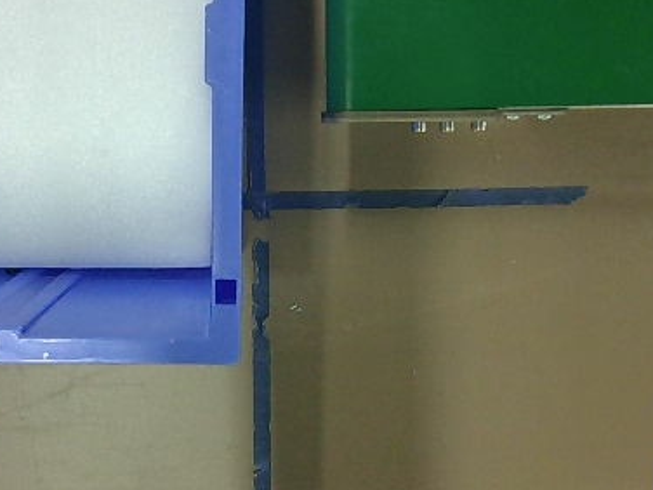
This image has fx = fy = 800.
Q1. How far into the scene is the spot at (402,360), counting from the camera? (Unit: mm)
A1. ~477 millimeters

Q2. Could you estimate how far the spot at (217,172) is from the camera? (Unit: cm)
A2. ~31.0 centimeters

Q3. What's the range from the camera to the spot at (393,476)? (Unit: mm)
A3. ~487 millimeters

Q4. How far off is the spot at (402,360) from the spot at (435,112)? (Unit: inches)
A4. ~6.3 inches

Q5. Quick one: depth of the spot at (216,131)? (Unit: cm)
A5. ~30.6 centimeters

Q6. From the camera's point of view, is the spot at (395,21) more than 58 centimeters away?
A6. No

